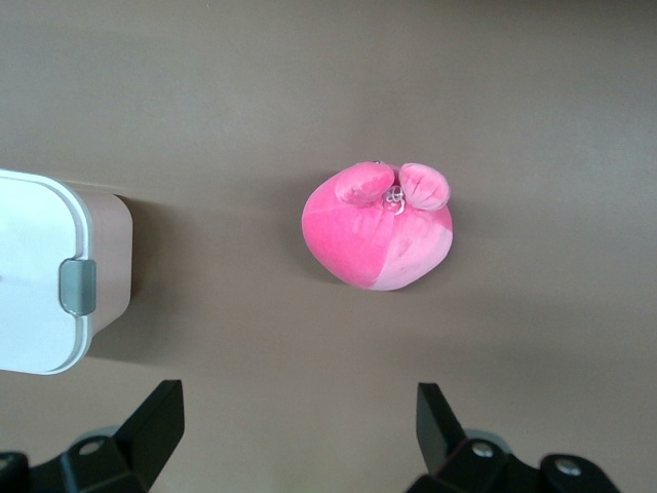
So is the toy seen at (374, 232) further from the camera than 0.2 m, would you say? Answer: Yes
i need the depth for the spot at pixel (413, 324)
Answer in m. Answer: Approximately 0.585 m.
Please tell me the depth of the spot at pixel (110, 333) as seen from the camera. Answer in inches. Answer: Its depth is about 24.5 in.
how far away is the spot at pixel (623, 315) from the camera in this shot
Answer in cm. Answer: Depth: 56.1 cm.
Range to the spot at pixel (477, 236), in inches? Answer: 22.0 in, roughly.
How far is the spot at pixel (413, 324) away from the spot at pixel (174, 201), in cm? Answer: Roughly 39.5 cm.
